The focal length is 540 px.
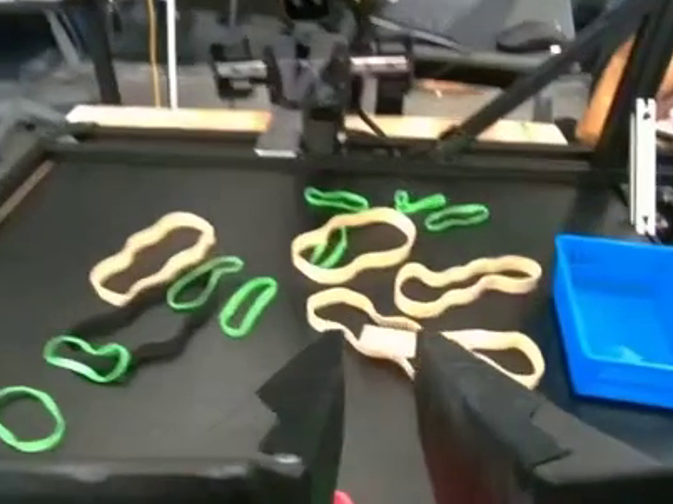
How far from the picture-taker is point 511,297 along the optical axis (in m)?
0.516

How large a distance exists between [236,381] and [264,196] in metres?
0.274

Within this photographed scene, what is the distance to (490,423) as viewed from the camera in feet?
0.228

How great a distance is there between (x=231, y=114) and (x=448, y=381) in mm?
798

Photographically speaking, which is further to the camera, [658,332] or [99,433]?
[658,332]

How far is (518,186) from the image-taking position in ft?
2.236

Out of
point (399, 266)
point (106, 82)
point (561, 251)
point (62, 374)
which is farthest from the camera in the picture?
point (106, 82)

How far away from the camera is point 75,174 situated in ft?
2.185

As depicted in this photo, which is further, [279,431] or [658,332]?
[658,332]

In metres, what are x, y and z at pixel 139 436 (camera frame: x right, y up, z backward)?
(-0.144, -0.135, -0.385)

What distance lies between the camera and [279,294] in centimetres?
50.7

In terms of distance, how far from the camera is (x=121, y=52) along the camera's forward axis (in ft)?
8.866

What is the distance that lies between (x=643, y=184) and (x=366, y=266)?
0.339m

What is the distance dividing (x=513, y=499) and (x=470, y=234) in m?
0.548

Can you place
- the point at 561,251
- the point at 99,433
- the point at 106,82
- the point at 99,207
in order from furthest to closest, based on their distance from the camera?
the point at 106,82, the point at 99,207, the point at 561,251, the point at 99,433

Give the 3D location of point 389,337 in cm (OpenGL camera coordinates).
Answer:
(4.4, -7.1, -44.5)

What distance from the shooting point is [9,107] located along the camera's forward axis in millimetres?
2602

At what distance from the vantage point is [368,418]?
0.404 meters

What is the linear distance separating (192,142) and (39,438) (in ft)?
1.490

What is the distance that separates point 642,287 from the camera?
499mm

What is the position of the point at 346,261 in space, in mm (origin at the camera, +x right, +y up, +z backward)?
(10, -10, -549)

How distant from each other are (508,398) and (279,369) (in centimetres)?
37.7

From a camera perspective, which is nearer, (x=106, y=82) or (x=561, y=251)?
(x=561, y=251)
